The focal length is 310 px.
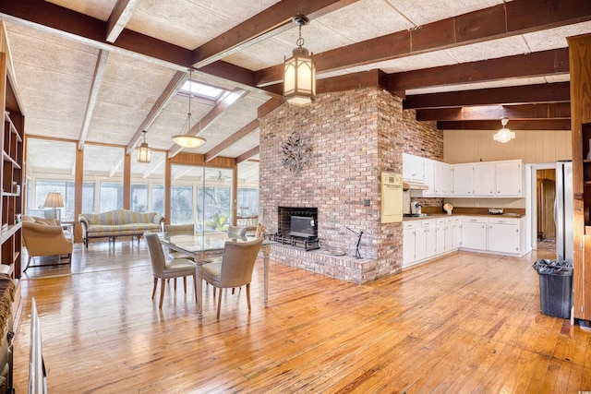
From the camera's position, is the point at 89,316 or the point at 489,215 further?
the point at 489,215

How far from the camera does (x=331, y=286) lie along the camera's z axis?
442 cm

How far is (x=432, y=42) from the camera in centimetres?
341

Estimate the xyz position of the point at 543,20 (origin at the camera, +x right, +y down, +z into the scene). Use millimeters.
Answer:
(2285, -1626, 2816)

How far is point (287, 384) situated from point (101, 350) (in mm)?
1637

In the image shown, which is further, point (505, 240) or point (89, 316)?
point (505, 240)

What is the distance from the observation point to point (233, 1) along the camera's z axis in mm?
3121

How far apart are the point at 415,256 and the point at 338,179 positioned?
212 cm

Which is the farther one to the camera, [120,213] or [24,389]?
[120,213]

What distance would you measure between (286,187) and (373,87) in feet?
8.62

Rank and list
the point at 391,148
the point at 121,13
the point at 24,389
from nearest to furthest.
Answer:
the point at 24,389, the point at 121,13, the point at 391,148

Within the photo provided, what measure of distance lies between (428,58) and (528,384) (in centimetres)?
381

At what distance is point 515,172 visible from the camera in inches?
274

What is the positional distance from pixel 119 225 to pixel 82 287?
13.5ft

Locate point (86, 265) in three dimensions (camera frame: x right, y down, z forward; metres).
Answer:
(-3.83, 1.25, 5.59)

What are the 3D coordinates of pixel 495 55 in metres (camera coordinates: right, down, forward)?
(2.56, -1.81, 3.92)

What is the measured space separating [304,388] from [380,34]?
3.79 metres

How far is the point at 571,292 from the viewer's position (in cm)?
328

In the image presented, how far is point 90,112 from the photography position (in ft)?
20.1

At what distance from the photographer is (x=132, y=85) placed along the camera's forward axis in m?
5.80

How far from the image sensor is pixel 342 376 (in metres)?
2.19

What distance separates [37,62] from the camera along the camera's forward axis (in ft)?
16.0

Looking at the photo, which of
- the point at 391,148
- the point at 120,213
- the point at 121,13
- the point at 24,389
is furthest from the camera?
the point at 120,213
